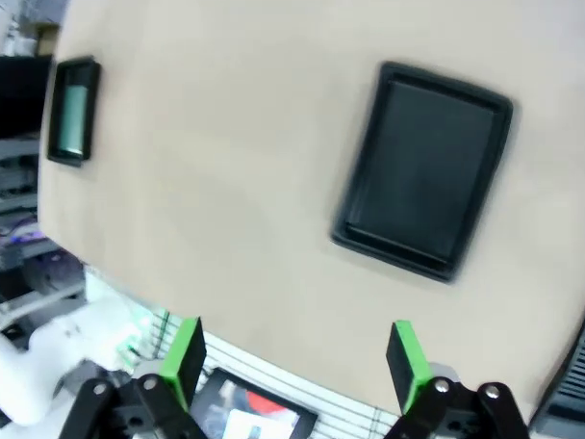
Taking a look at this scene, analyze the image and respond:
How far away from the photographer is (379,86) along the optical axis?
30.0cm

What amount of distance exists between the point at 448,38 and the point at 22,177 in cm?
228.6

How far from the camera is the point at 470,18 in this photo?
0.28m

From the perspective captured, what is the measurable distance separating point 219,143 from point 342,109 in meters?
0.16

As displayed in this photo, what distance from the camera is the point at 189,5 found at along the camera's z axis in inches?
15.60

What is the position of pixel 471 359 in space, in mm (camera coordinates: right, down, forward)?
(211, 162, 342)

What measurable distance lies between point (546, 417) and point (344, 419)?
1.280 feet

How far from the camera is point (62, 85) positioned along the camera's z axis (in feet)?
1.64

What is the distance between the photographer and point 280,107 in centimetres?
37.6

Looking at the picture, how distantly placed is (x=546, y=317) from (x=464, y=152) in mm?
210

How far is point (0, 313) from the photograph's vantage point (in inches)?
53.08

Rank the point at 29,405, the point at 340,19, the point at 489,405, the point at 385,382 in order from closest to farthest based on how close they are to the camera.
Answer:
the point at 489,405, the point at 340,19, the point at 385,382, the point at 29,405

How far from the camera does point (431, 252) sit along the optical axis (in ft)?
1.12

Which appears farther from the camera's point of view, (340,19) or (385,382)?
(385,382)

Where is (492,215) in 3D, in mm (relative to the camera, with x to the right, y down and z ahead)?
(205, -6, 312)

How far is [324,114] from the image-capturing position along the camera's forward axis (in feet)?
1.18

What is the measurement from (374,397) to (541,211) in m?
0.30

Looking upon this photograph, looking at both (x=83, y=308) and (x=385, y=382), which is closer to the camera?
(x=385, y=382)

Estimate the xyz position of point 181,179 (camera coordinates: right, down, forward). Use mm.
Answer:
(-149, -54, 445)

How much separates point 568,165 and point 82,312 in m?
0.88

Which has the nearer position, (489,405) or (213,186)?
(489,405)

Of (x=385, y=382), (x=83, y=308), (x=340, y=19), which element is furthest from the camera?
(x=83, y=308)

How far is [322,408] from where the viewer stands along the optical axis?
0.59m
